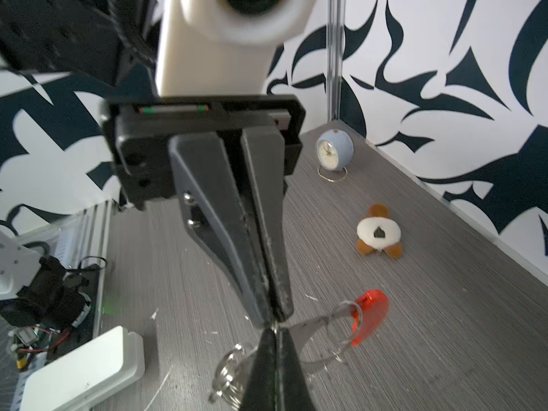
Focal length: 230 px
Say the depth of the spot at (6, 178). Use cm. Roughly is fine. Maybe 55 centimeters.
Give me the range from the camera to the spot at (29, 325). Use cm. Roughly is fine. Somewhere near 38 centimeters.
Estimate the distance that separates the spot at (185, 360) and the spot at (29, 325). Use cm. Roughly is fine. approx 26 centimeters
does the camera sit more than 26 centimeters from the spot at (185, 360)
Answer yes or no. Yes
